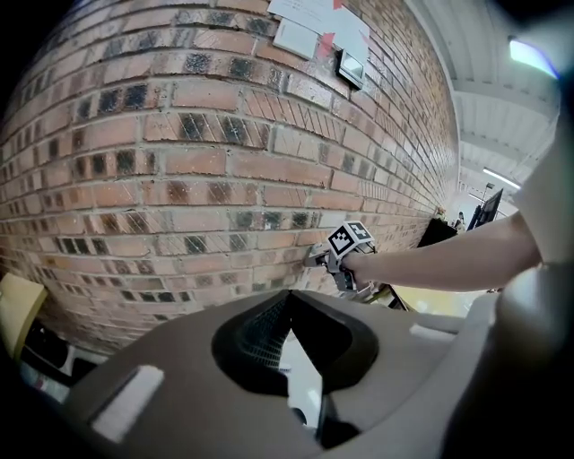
Camera distance of pixel x=190, y=258?
Answer:
27.9 centimeters
closer one? pixel x=307, y=124 / pixel x=293, y=255
Answer:
pixel x=307, y=124
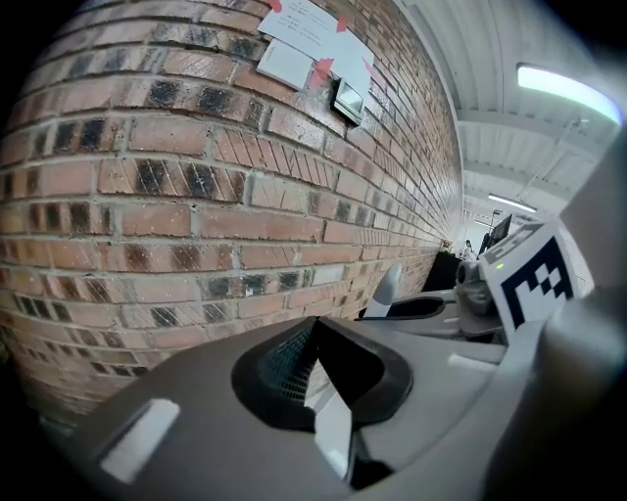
Camera distance of pixel x=267, y=310?
Answer:
32.6 centimeters
closer one? pixel x=436, y=219 / pixel x=382, y=269
Answer:
pixel x=382, y=269
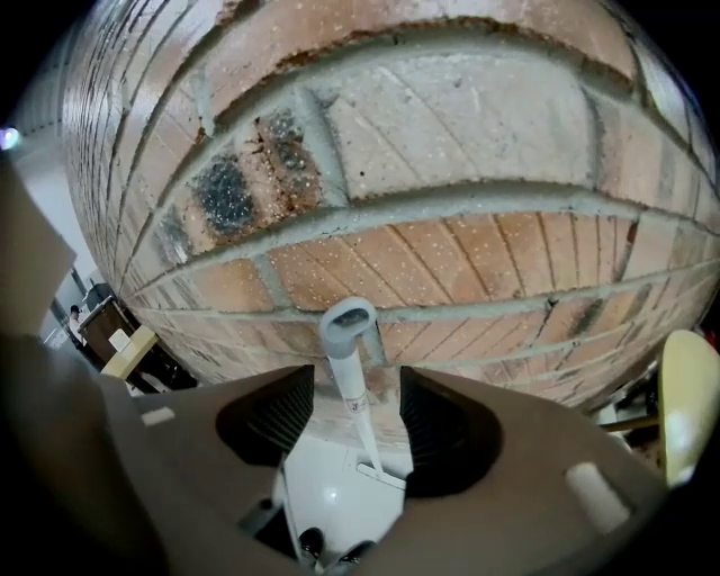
Camera distance of pixel x=386, y=291?
Answer:
9.2 centimeters
